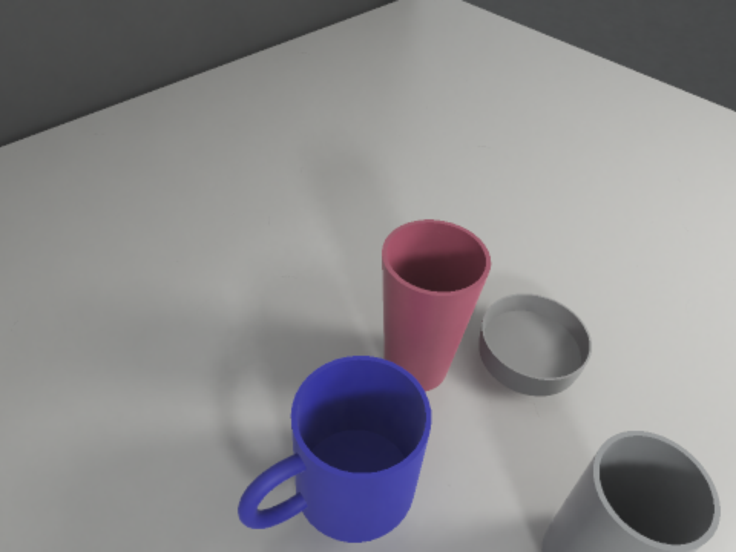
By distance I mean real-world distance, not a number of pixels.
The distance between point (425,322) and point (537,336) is 14.0 cm.
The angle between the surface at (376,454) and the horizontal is 0°.
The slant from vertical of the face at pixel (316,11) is 0°.
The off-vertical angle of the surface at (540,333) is 90°.
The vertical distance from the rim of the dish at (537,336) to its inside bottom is 1.7 cm.
